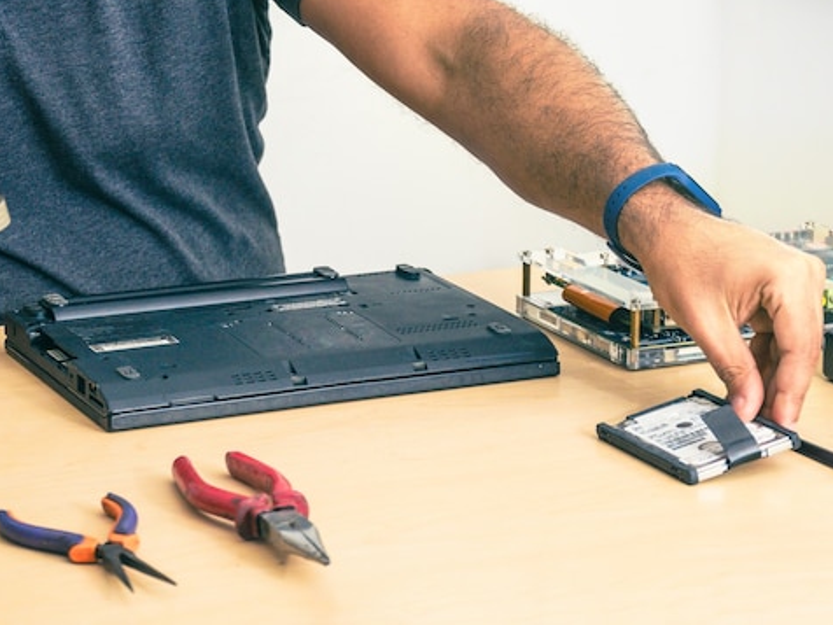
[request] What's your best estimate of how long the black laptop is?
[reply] 0.3 meters.
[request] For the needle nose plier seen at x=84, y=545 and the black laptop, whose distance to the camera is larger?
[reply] The black laptop.
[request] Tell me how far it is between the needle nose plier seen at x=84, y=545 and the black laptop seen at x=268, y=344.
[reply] 0.3 meters.
